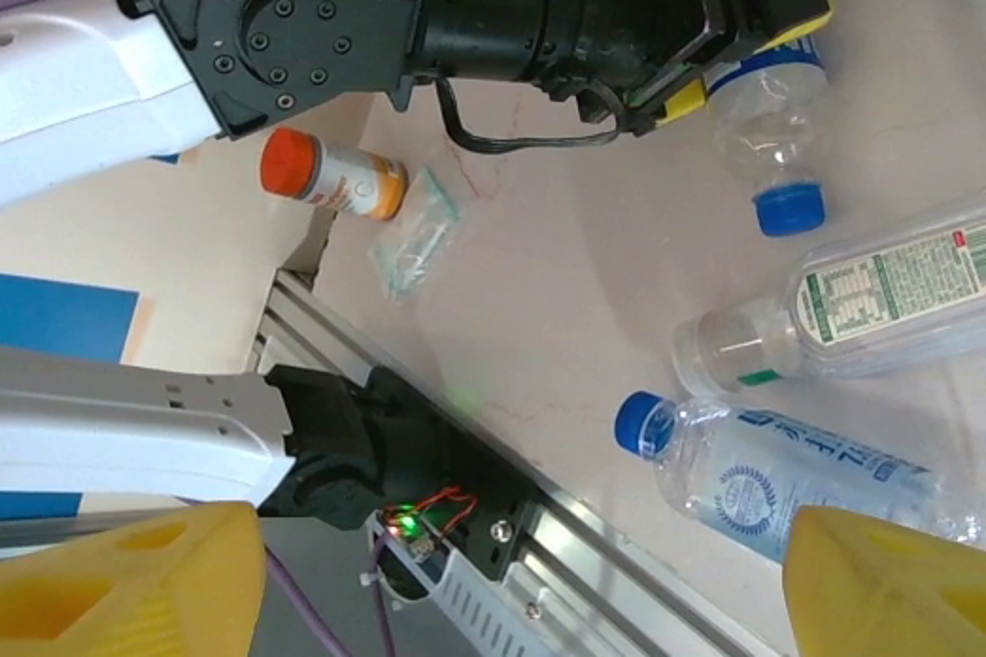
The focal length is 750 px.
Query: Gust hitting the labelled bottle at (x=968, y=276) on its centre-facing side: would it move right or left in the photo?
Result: right
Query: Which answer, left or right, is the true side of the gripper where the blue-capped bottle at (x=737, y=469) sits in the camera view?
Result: right
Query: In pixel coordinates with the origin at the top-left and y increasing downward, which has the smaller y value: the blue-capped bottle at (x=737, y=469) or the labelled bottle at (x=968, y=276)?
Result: the labelled bottle
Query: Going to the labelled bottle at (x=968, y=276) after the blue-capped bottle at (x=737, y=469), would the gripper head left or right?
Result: right
